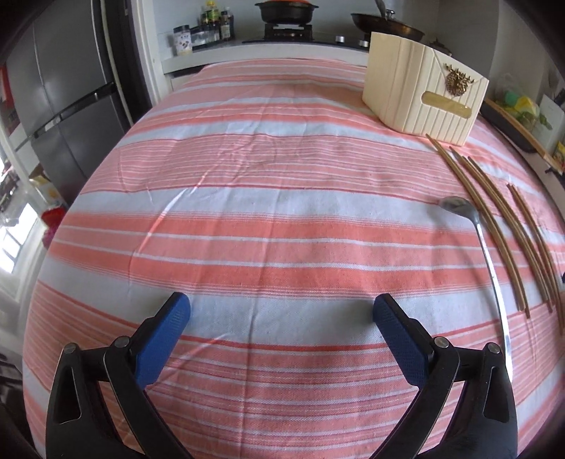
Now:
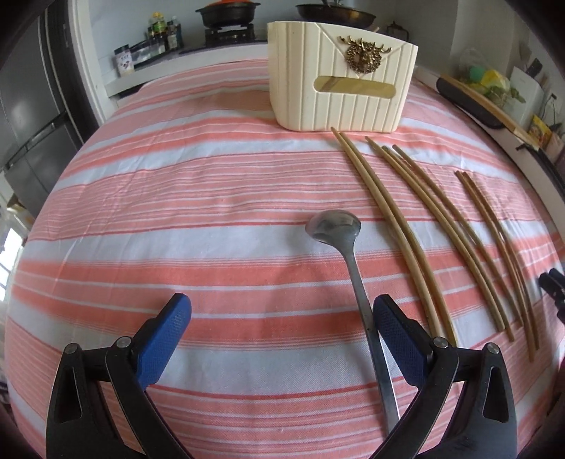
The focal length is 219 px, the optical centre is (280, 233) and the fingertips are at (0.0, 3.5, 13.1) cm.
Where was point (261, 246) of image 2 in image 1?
[413, 215]
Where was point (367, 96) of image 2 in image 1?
[453, 114]
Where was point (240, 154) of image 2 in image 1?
[366, 140]
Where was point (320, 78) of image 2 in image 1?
[426, 93]
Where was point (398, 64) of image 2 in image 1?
[476, 93]
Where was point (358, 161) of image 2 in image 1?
[453, 164]
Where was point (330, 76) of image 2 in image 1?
[433, 93]
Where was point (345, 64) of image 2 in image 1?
[444, 86]
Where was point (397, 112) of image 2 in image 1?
[468, 130]
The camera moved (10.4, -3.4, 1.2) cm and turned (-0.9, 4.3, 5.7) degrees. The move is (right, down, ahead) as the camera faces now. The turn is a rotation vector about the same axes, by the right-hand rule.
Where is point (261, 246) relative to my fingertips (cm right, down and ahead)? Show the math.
Same point in image 1: (413, 215)
Lens distortion: too large to triangulate
Depth by eye ≈ 14.1 cm
Right of the camera = (x − centre x) × depth / focal length = (261 − 280) × 14.1 / 219 = -1.2 cm
Down from the camera = (y − centre y) × depth / focal length = (246 − 233) × 14.1 / 219 = 0.8 cm
Offset = (right, down, depth) − fingertips = (-1.2, 0.8, 14.1) − (0.0, 3.5, 13.1) = (-1.2, -2.7, 1.0) cm
If I closed now, would that point be between the fingertips? no
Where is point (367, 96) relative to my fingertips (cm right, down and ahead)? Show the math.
Same point in image 1: (453, 114)
Lens distortion: too large to triangulate
Depth by eye ≈ 18.9 cm
Right of the camera ≈ 9.4 cm
Down from the camera ≈ -14.9 cm
Offset = (right, down, depth) − fingertips = (9.4, -14.9, 18.9) − (0.0, 3.5, 13.1) = (9.4, -18.4, 5.8) cm
If I closed now, would that point be between the fingertips? no
